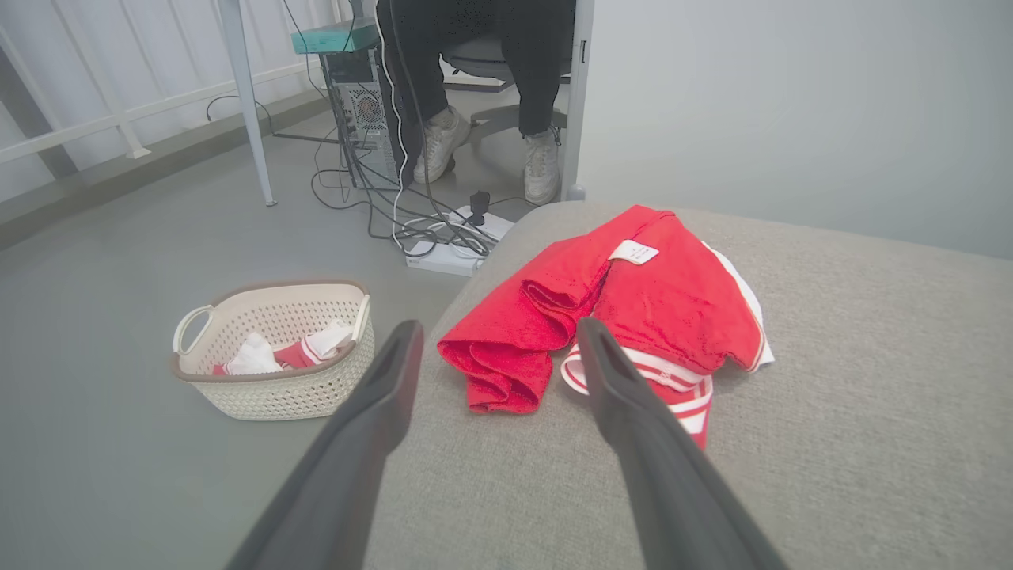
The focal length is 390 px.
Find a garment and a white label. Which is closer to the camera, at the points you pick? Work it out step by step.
Garment: pixel (438, 22), depth ≈ 98.8 cm
White label: pixel (635, 252), depth ≈ 29.3 cm
Depths: 29.3 < 98.8
Closer to the camera: white label
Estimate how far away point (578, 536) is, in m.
0.202
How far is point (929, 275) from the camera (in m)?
0.329
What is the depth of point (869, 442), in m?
0.216
